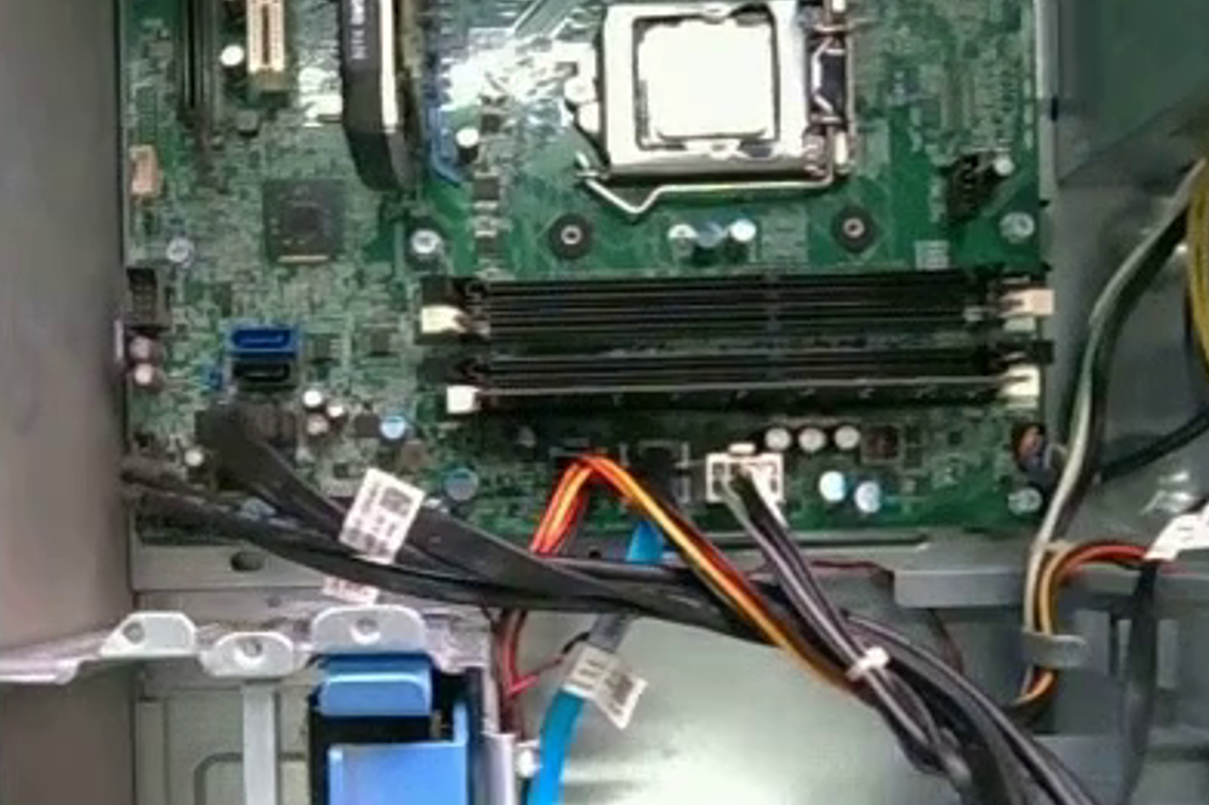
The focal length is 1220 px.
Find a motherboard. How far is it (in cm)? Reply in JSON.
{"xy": [559, 131], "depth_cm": 32.6}
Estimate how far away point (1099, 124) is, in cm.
30.8
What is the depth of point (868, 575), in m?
0.332
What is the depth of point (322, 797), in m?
0.192
